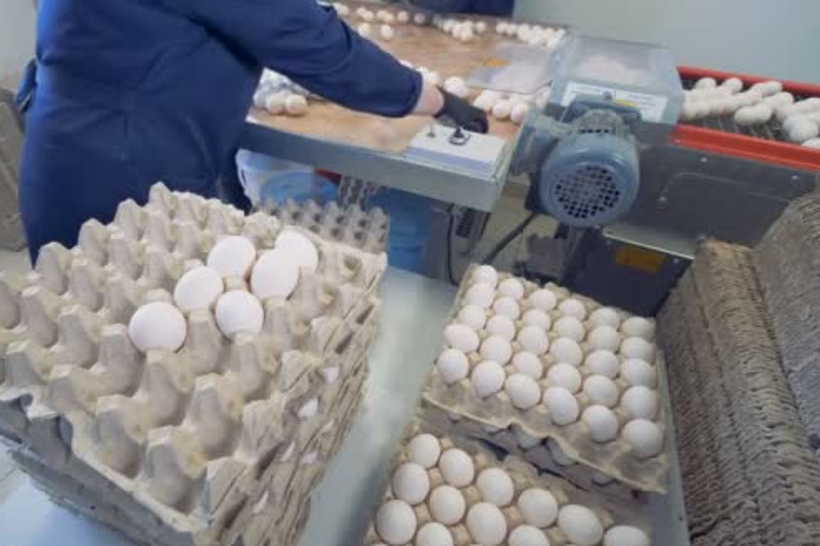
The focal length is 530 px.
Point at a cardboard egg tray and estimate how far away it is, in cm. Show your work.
Pixel: (540, 424)
Opposite edges: (435, 367), (666, 480)
Size in pixels = √((666 − 435)² + (480 − 367)²) = 257 px
Actual size ≈ 28.9 cm
Depth = focal length × actual size ÷ size in pixels = 530 × 28.9 ÷ 257 = 59.6 cm
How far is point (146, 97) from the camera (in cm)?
82.3
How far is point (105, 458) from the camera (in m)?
0.424
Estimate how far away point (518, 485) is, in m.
0.587
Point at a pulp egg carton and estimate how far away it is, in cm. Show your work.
Pixel: (553, 379)
Opposite edges: (450, 319), (664, 440)
Size in pixels = √((664 − 450)² + (440 − 319)²) = 246 px
Actual size ≈ 29.3 cm
Depth = focal length × actual size ÷ size in pixels = 530 × 29.3 ÷ 246 = 63.1 cm
